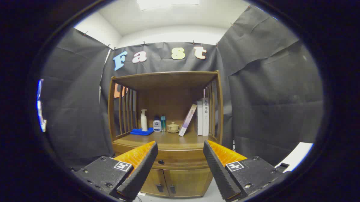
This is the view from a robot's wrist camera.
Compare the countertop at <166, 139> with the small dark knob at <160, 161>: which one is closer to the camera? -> The small dark knob
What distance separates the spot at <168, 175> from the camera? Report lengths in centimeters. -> 34.2 centimeters
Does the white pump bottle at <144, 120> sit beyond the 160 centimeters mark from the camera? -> No
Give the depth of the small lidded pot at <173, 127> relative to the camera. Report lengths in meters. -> 0.673 meters
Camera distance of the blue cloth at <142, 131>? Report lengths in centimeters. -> 60.9 centimeters
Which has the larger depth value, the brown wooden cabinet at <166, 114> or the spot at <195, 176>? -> The brown wooden cabinet at <166, 114>
